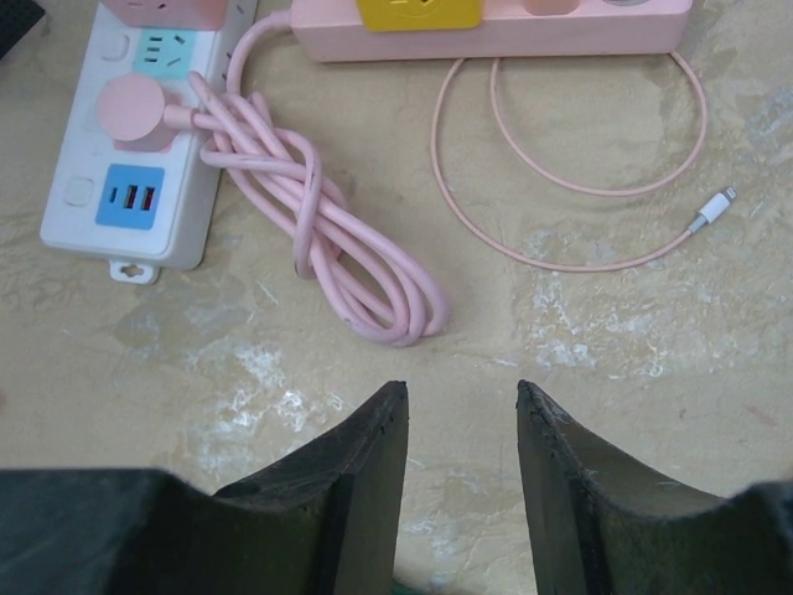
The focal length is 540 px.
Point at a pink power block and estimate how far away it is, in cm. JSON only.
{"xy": [617, 27], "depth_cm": 25.7}
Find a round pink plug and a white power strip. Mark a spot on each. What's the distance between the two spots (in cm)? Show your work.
Round pink plug: at (131, 102), depth ≈ 26.9 cm
White power strip: at (131, 198), depth ≈ 28.4 cm
Offset across the image ≈ 4.7 cm
Depth offset = 28.4 - 26.9 = 1.5 cm
Straight-line distance = √(offset across the image² + depth offset²) = √(4.7² + 1.5²) = 4.9 cm
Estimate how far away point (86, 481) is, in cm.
3.3
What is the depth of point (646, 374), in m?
0.263
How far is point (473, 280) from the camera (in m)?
0.281
